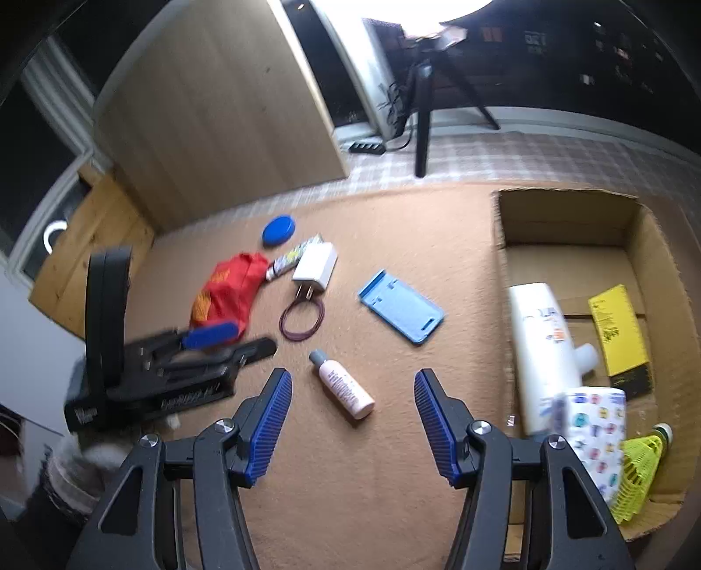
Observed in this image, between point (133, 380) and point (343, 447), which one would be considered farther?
point (343, 447)

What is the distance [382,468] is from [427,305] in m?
0.140

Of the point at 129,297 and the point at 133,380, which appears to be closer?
the point at 133,380

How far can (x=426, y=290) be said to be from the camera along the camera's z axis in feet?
0.786

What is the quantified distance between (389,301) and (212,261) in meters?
0.325

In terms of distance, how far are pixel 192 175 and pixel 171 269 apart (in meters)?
0.200

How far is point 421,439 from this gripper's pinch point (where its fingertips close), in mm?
97

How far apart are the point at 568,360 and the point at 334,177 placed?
38.2 centimetres

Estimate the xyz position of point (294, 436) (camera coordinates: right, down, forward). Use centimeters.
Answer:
(-5.1, 11.8, 21.7)

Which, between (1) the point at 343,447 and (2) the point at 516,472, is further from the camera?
(1) the point at 343,447

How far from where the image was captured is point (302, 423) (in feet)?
0.724

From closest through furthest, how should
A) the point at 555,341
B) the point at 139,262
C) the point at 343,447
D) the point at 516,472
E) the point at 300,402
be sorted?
the point at 516,472
the point at 555,341
the point at 343,447
the point at 300,402
the point at 139,262

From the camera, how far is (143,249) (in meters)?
0.599

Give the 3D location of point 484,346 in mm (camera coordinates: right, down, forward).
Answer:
(106, 34, 196)

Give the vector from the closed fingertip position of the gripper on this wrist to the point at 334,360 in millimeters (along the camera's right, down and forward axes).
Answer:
(-15, 12, 97)

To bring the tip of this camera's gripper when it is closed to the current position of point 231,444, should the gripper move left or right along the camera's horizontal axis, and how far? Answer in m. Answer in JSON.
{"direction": "left", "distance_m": 0.038}

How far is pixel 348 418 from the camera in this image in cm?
20.9

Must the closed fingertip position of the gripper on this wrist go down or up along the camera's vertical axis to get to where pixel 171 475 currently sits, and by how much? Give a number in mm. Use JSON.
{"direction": "down", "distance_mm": 18}

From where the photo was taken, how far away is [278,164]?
1.264 feet

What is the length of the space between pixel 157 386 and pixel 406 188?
1.083ft

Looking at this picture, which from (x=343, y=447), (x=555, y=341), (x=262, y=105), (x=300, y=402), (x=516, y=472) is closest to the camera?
(x=516, y=472)

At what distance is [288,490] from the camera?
192mm

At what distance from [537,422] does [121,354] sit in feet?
0.840

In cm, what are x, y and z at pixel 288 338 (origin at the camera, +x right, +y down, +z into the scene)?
(-6.5, 3.6, 27.1)

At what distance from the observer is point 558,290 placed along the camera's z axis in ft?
0.600

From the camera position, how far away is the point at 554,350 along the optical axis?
141 mm

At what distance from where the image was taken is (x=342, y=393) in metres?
0.202
